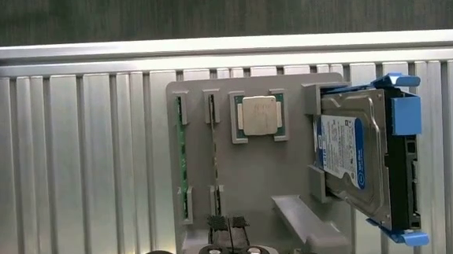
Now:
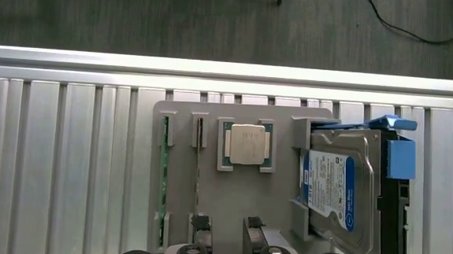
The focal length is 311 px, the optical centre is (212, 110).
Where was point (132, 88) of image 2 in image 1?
[144, 73]
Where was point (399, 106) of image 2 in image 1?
[413, 62]
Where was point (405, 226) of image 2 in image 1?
[414, 180]
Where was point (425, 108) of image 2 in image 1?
[441, 61]
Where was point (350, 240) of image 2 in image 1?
[362, 197]
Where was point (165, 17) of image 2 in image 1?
out of view
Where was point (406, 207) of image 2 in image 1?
[414, 161]
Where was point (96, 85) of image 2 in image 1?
[109, 73]
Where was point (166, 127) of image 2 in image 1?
[179, 106]
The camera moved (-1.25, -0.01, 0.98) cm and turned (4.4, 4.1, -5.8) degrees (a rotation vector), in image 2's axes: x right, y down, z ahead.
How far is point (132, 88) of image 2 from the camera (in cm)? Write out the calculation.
Match in image 1: (144, 73)
Lens distortion: small
With the camera's turn undone = (144, 73) rotated by (-4.4, -4.1, 5.8) degrees = (124, 89)
Shift in x = 124 - 132 = -8 px, too small to triangulate
Depth ~ 35.6 cm
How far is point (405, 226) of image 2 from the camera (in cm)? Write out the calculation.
Match in image 1: (414, 180)
Lens distortion: small
With the camera's turn undone = (414, 180) rotated by (-4.4, -4.1, 5.8) degrees = (379, 221)
Shift in x = 379 - 405 = -26 px
Pixels from centre = 379 - 212 = 167 px
Depth = (focal length * move right - pixels from centre * move ahead) / shift = (311 * (-1.25) - 167 * 0.98) / (-26) = (-388.75 - 163.66) / (-26) = -552.41 / (-26) = 21.2 cm
